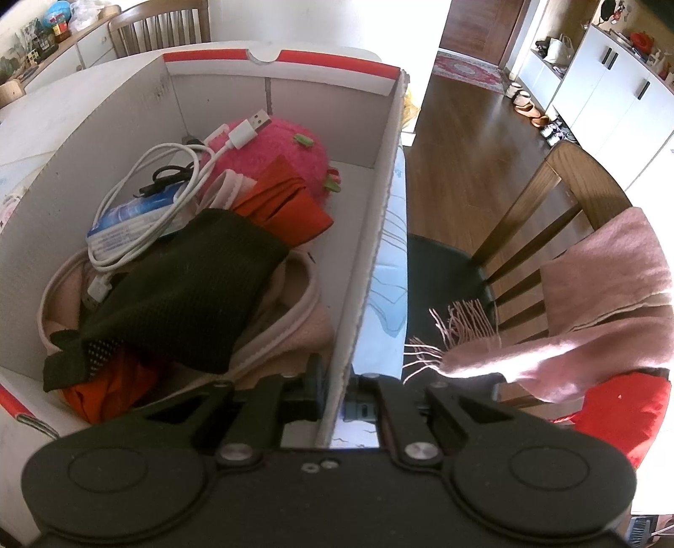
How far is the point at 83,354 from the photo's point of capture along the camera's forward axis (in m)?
0.114

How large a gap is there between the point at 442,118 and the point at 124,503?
195.2cm

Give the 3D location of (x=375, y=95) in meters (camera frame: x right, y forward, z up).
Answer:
(0.037, 0.218, 0.159)

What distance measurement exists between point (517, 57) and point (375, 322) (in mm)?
2996

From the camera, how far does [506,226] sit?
20.57 inches

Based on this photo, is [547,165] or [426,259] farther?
[426,259]

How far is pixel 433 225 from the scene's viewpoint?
1.174 meters

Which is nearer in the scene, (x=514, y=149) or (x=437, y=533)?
(x=437, y=533)

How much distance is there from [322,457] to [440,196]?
1.358 meters

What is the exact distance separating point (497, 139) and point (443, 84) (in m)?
0.626

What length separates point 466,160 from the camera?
1384 mm

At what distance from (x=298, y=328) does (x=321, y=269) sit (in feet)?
0.260

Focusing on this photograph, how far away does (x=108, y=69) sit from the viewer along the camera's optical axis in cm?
39.2

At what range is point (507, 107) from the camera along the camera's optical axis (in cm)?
174.2

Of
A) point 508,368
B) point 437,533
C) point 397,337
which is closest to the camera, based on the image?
point 437,533

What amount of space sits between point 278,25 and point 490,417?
1328 millimetres

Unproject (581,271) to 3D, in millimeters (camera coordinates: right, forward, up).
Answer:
(365, 352, 31)

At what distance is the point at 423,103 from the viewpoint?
158.7cm

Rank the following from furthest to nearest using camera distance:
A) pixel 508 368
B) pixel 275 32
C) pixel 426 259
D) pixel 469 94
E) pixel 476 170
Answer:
pixel 469 94 > pixel 476 170 > pixel 275 32 > pixel 426 259 > pixel 508 368

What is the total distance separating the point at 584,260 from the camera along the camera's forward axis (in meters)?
0.345

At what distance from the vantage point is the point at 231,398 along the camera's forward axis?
0.083 meters

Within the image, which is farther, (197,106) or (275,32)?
(275,32)

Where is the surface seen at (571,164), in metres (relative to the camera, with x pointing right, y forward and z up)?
(0.378, 0.355, 0.201)
